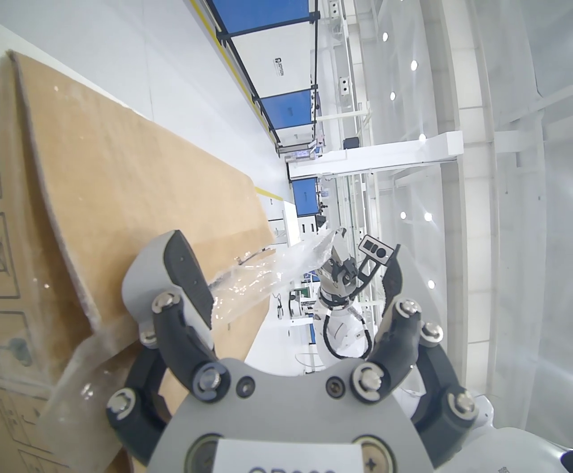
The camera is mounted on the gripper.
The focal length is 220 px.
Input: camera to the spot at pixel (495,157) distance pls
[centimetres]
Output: Approximately 395.9 centimetres.
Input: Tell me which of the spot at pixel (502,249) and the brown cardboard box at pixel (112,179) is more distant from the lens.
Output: The spot at pixel (502,249) is more distant.
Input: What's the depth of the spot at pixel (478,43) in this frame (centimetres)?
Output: Roughly 368.7 centimetres.
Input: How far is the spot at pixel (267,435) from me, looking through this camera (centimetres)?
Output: Estimated at 4.8 centimetres.
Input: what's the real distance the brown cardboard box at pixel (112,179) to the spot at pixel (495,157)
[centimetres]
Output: Straight line: 582.8 centimetres.
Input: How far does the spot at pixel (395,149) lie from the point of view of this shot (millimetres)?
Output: Its depth is about 5007 millimetres.
